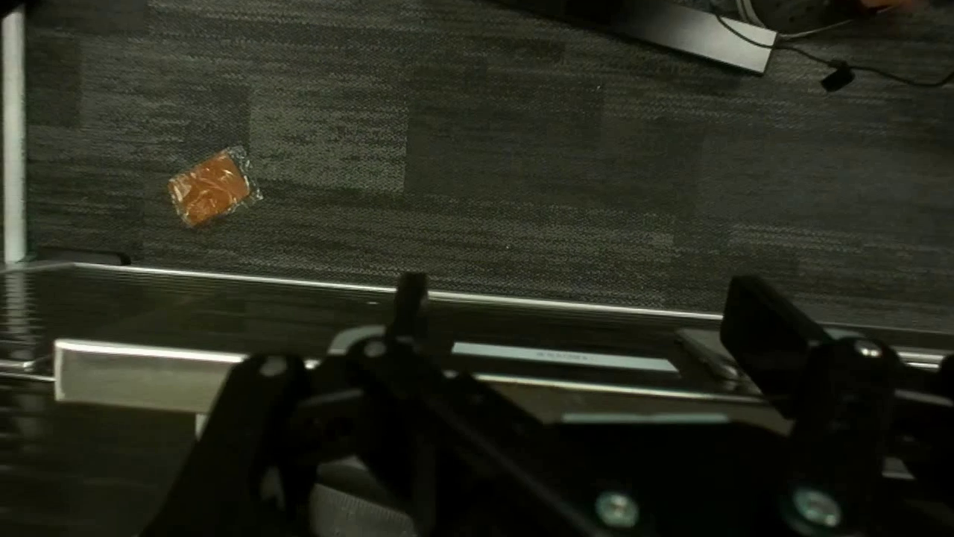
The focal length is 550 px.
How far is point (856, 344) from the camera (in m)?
0.117
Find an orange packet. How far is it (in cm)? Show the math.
Position in the image: (212, 187)
Opposite edges: (174, 206), (249, 171)
Apparent size = √((249 − 174)² + (206 − 171)²) = 83 px
True size ≈ 16.2 cm
Depth = focal length × true size ÷ apparent size = 550 × 16.2 ÷ 83 = 107.3 cm
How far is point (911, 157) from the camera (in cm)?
98.5
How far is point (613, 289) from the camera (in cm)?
101.4
